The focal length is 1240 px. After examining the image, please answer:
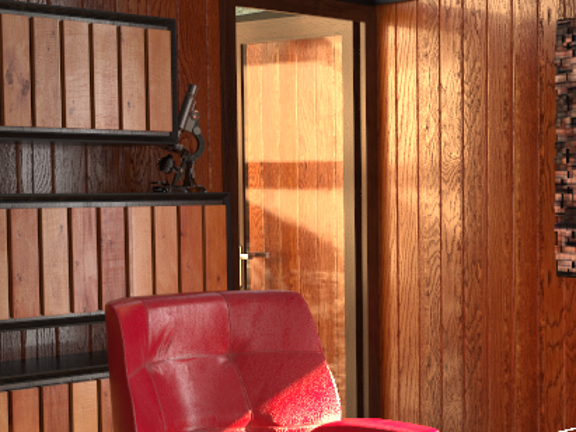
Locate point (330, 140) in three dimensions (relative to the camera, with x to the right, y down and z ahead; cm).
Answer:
(17, -30, 504)

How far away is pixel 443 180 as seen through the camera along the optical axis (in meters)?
4.65

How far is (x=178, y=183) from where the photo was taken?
4.35 m

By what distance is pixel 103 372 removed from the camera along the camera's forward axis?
12.6ft

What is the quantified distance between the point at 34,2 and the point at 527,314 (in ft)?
6.37

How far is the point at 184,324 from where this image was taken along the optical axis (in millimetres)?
3085

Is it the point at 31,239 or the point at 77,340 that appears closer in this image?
the point at 31,239

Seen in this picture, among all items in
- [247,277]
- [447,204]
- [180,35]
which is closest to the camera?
[180,35]

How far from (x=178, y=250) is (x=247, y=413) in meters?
0.98

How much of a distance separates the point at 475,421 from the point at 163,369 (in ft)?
6.06

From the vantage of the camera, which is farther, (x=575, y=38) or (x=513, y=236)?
(x=513, y=236)

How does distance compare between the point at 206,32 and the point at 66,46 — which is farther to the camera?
the point at 206,32

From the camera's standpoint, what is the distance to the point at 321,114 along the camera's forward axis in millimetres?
5060

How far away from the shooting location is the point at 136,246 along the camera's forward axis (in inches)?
152

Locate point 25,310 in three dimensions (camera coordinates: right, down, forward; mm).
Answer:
(-738, 271, 3645)

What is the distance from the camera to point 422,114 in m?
4.73

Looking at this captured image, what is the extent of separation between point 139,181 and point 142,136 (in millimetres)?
362

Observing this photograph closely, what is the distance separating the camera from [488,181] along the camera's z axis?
176 inches

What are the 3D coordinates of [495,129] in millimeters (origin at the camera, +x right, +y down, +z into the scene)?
(747, -312, 4447)

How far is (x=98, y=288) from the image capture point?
3824 mm

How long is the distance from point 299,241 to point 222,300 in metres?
2.01

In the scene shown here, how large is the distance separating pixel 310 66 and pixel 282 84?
0.54 feet

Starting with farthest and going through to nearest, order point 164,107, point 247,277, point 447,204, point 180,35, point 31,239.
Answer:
point 247,277, point 447,204, point 180,35, point 164,107, point 31,239
